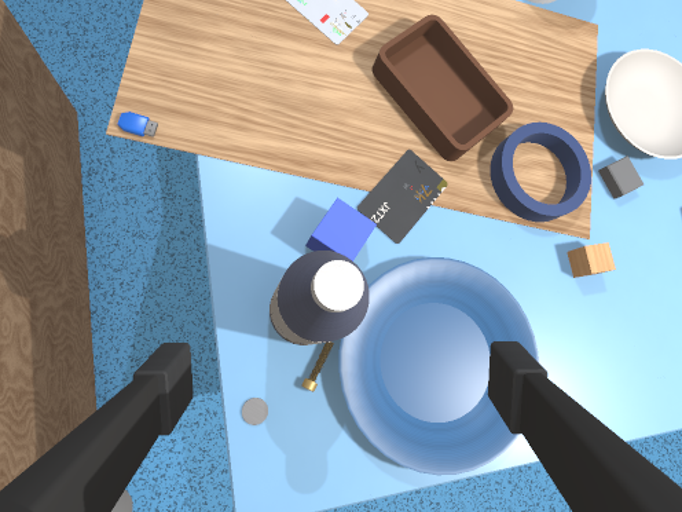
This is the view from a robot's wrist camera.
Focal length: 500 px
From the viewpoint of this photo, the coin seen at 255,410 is 0.424 m away.
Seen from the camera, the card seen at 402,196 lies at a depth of 0.490 m.
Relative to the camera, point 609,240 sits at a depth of 0.530 m.
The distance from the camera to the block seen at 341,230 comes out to 0.429 m.
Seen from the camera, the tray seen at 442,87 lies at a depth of 0.521 m.
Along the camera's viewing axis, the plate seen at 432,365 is 0.461 m out.
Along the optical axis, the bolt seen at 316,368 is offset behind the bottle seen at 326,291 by 0.144 m.
